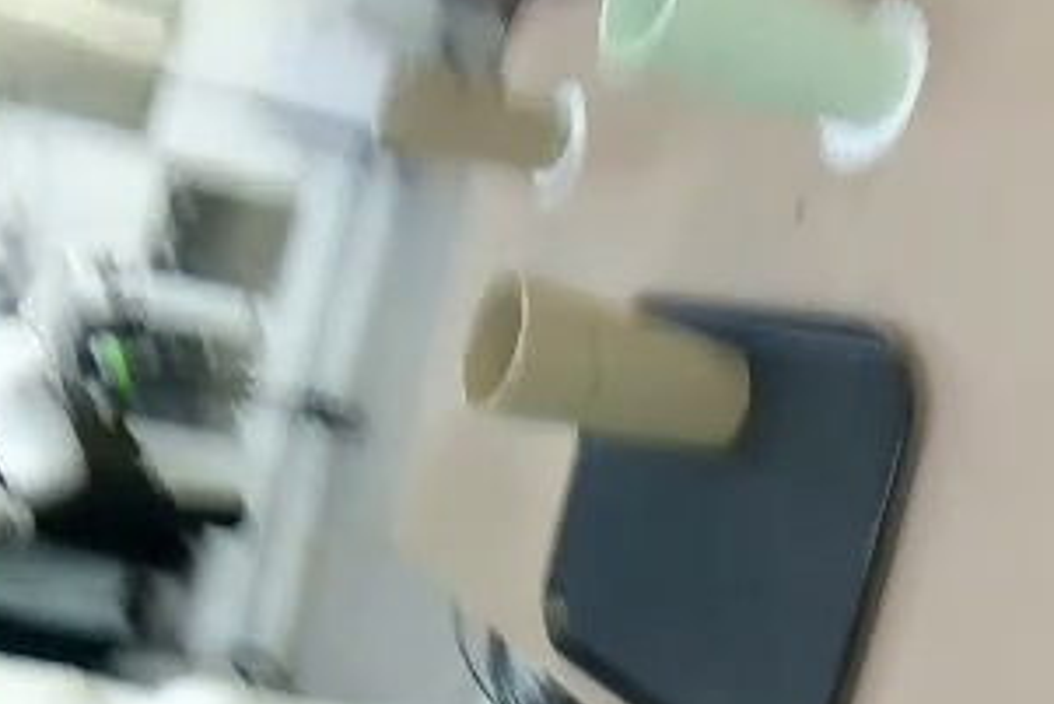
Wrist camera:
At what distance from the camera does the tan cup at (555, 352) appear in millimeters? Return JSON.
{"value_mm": 677}
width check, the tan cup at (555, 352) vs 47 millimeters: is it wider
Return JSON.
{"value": true}
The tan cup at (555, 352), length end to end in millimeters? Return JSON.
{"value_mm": 169}
